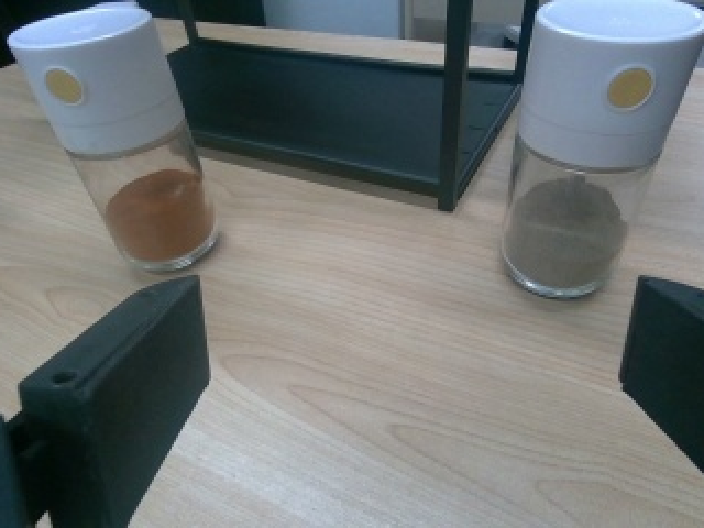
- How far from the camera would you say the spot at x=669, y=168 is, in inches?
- Approximately 11.8 inches.
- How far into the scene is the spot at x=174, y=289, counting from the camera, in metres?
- Approximately 0.088 metres.
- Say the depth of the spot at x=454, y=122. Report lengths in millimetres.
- Approximately 242 millimetres.
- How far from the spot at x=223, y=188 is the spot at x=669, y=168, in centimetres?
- Approximately 29.4 centimetres.
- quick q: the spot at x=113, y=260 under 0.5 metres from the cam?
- Yes.
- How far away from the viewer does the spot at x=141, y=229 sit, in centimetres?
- Approximately 24.0 centimetres.
